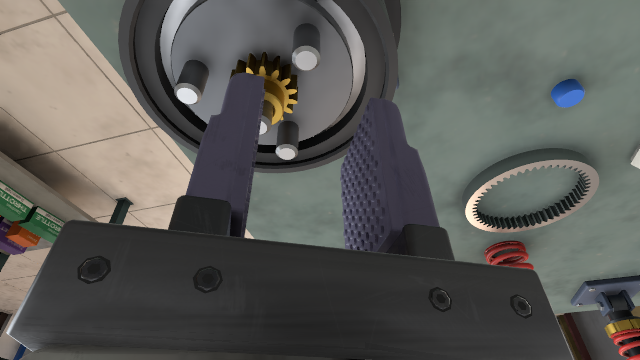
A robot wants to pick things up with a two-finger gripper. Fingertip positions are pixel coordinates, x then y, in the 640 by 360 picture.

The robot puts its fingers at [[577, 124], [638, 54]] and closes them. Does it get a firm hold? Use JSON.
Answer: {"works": false, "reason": "misses"}

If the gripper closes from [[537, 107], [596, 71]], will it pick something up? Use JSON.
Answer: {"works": true}

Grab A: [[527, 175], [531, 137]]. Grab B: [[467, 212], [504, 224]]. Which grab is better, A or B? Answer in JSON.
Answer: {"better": "A", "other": "too_narrow"}

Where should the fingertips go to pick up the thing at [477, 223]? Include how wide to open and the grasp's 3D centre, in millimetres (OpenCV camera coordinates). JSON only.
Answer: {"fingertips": [[565, 177], [606, 163]], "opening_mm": 34, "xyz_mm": [249, -8, 336]}

